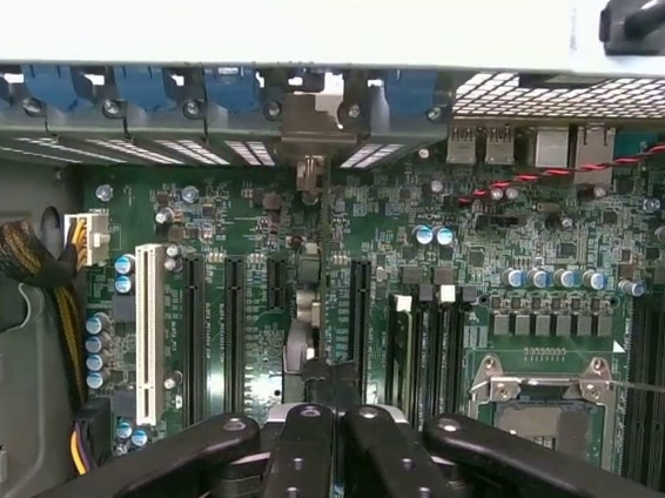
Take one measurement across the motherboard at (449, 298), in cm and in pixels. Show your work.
Real size ≈ 27.7 cm
Opposite edges: (89, 286), (646, 306)
Size in pixels = √((646 - 89)² + (306 - 286)²) = 557 px
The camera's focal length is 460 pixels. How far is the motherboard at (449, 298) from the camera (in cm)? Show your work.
Distance = focal length · real size / size in pixels = 460 · 27.7 / 557 = 22.9 cm
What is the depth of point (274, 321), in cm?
23.0
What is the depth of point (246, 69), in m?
0.102
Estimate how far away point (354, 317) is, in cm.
22.5
